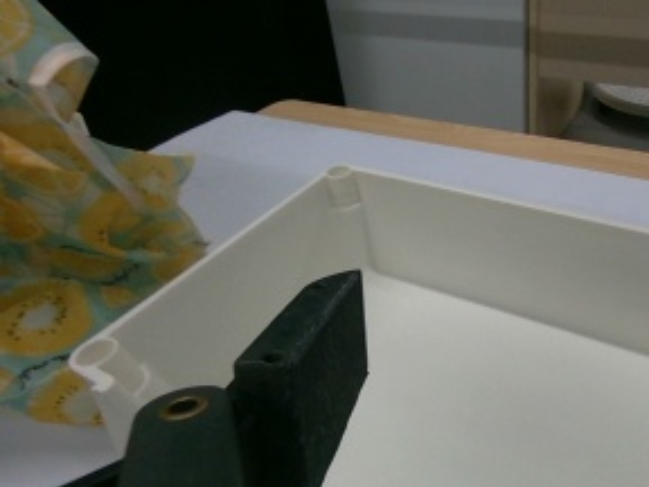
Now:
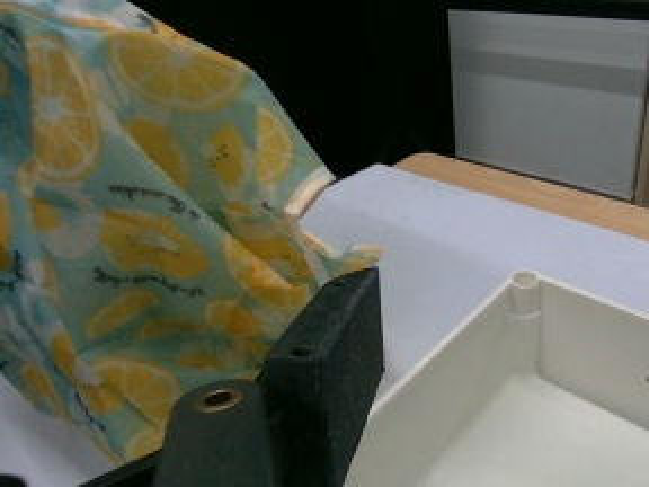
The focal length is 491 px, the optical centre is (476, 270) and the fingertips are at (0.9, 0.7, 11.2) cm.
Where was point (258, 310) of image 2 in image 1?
[27, 197]
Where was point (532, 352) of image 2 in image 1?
[362, 247]
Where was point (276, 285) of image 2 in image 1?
[37, 165]
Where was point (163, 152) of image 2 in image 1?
out of view
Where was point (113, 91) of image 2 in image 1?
out of view
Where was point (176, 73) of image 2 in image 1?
out of view
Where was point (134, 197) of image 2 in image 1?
out of view
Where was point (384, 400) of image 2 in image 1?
[180, 278]
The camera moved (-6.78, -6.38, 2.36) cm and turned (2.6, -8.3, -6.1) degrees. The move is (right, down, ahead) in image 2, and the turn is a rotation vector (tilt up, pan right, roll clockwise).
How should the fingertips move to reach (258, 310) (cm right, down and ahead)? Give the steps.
Same point in image 1: (27, 197)
Lens distortion: small
Without the rotation = (27, 197) rotated by (-2.6, 8.3, 6.1) degrees = (153, 188)
Disparity in y = 188 - 310 = -122 px
Pixels from centre = 188 - 270 = -82 px
Depth = (focal length · move down - pixels from centre · move ahead) / disparity = (491 · (-6.38) - (-82) · 2.36) / (-122) = (-3132.58 - (-193.52)) / (-122) = -2939.06 / (-122) = 24.1 cm
Right of the camera = (x - centre x) · depth / focal length = (258 - 476) · 24.1 / 491 = -10.7 cm
Down from the camera = (y - centre y) · depth / focal length = (310 - 270) · 24.1 / 491 = 2.0 cm
Offset = (right, down, depth) - fingertips = (-10.7, 2.0, 24.1) - (0.9, 0.7, 11.2) = (-11.6, 1.3, 12.9) cm
Between the fingers? no
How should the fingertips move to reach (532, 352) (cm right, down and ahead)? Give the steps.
Same point in image 1: (362, 247)
Lens distortion: small
Without the rotation = (362, 247) rotated by (-2.6, 8.3, 6.1) degrees = (437, 262)
Disparity in x = 437 - 532 = -95 px
Pixels from centre = 437 - 476 = -39 px
Depth = (focal length · move right - pixels from centre · move ahead) / disparity = (491 · (-6.78) - (-39) · 2.36) / (-95) = (-3328.98 - (-92.04)) / (-95) = -3236.94 / (-95) = 34.1 cm
Right of the camera = (x - centre x) · depth / focal length = (532 - 476) · 34.1 / 491 = 3.9 cm
Down from the camera = (y - centre y) · depth / focal length = (352 - 270) · 34.1 / 491 = 5.7 cm
Offset = (right, down, depth) - fingertips = (3.9, 5.7, 34.1) - (0.9, 0.7, 11.2) = (3.0, 5.0, 22.9) cm
Between the fingers? no
